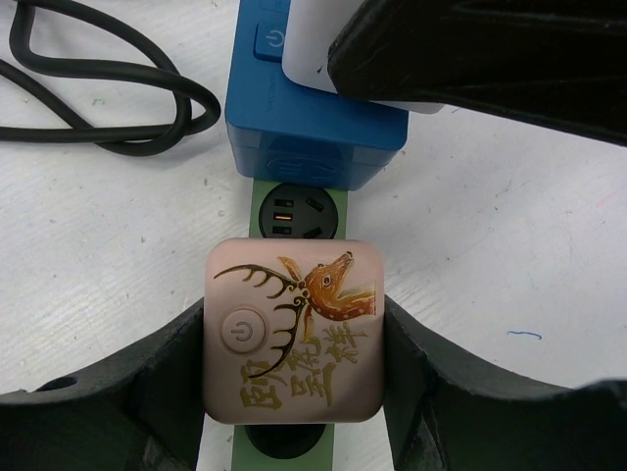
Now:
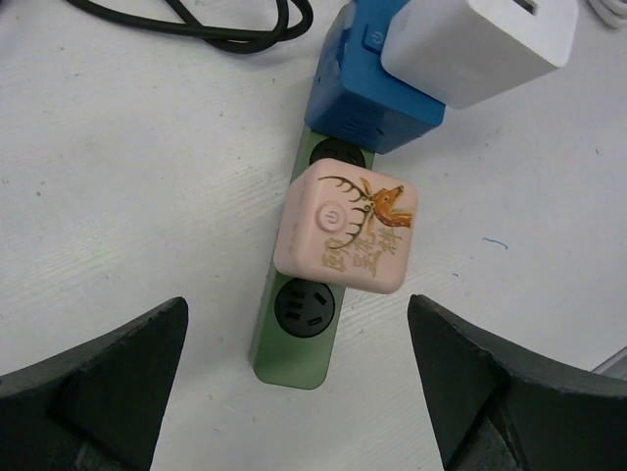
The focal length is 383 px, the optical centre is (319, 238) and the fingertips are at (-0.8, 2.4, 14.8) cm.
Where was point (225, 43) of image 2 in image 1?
[123, 145]
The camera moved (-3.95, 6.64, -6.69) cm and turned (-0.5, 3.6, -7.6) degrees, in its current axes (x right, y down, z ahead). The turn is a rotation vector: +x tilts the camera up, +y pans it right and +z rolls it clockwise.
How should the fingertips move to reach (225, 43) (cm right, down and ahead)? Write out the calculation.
Match in image 1: (123, 145)
Lens distortion: small
With the camera's turn undone = (123, 145) rotated by (0.5, -3.6, 7.6) degrees = (106, 111)
Shift in x = 106 - 225 = -119 px
Pixels from centre = 106 - 319 = -213 px
Depth = (focal length × move right - pixels from centre × move ahead) / shift = (383 × (-3.95) - (-213) × (-6.69)) / (-119) = (-1512.85 - 1424.97) / (-119) = -2937.82 / (-119) = 24.7 cm
Right of the camera = (x - centre x) × depth / focal length = (225 - 319) × 24.7 / 383 = -6.1 cm
Down from the camera = (y - centre y) × depth / focal length = (43 - 238) × 24.7 / 383 = -12.6 cm
Offset = (right, down, depth) - fingertips = (-6.1, -12.6, 24.7) - (-0.8, 2.4, 14.8) = (-5.3, -15.0, 9.9) cm
Would closing now pinch that exact spot? no
